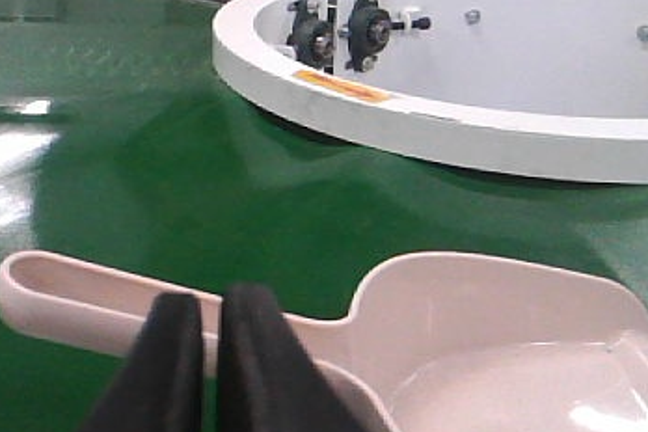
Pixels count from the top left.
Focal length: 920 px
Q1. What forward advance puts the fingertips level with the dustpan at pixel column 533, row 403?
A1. Estimated 8.3 in.

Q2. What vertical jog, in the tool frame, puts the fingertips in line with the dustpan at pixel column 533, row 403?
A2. Shift 7.1 in down.

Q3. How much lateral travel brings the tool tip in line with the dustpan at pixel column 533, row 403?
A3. It's 5.5 in right.

